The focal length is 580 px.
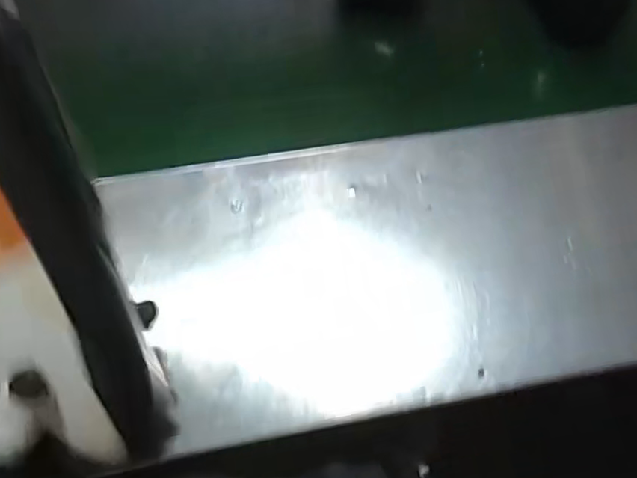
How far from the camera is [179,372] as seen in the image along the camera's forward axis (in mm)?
420

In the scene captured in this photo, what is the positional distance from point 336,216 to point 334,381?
0.439ft

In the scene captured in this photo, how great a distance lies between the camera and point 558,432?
115.3cm

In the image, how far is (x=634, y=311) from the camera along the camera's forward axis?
0.86 meters

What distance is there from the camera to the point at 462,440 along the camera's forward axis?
120.6 centimetres

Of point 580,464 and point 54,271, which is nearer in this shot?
point 54,271

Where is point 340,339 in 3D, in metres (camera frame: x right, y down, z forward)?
(0.018, 0.082, 0.475)

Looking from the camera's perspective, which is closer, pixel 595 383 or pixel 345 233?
pixel 345 233

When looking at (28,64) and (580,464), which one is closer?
(28,64)

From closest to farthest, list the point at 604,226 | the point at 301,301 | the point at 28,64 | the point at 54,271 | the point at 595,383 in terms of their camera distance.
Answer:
the point at 54,271 < the point at 28,64 < the point at 301,301 < the point at 604,226 < the point at 595,383

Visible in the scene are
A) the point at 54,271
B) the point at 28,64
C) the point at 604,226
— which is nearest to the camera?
the point at 54,271

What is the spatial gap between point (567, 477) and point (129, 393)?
108.7 centimetres

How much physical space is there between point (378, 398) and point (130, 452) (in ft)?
0.72

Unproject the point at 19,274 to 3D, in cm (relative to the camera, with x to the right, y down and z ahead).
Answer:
(-13.7, 1.6, 26.8)

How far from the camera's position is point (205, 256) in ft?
1.49

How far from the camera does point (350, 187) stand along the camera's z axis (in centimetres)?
48.8

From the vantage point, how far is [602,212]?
0.85m

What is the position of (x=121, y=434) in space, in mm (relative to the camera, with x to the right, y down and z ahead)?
(-102, 101, 303)

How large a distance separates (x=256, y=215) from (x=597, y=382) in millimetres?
919

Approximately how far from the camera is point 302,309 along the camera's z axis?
1.537 feet

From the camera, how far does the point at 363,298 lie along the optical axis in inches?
19.19

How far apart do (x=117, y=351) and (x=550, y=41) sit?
0.56 meters

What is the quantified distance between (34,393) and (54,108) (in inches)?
5.71
